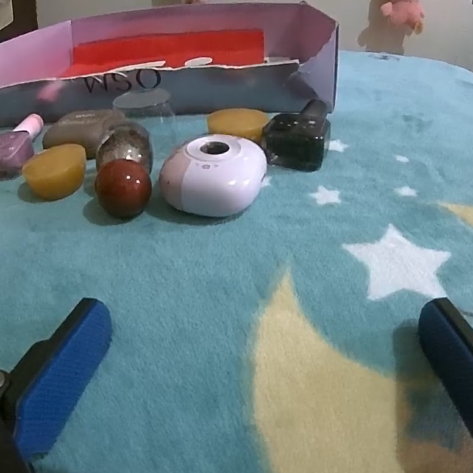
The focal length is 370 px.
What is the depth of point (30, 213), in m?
0.165
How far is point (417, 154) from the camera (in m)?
0.217
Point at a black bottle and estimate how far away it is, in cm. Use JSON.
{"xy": [294, 138], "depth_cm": 19.4}
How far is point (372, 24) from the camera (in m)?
1.266
